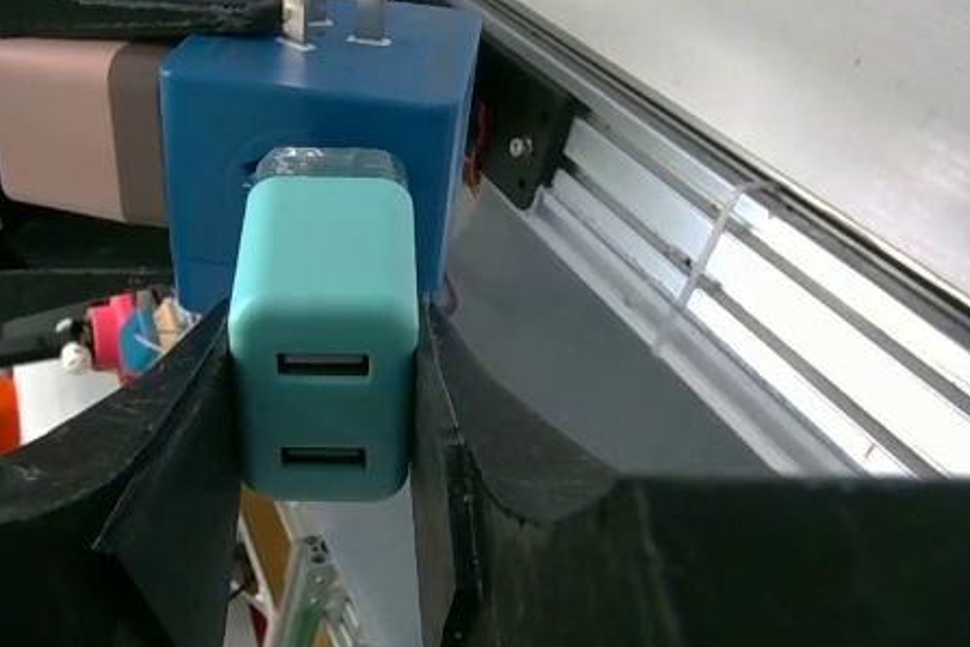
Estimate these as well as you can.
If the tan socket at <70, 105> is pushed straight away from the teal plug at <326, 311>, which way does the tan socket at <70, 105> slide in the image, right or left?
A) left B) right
A) left
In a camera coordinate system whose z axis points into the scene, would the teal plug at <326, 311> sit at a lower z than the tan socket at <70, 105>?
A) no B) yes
B) yes
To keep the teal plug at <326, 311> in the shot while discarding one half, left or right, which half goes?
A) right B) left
A) right
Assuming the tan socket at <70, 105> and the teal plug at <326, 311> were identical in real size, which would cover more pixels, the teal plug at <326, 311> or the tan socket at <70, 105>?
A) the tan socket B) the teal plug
B) the teal plug
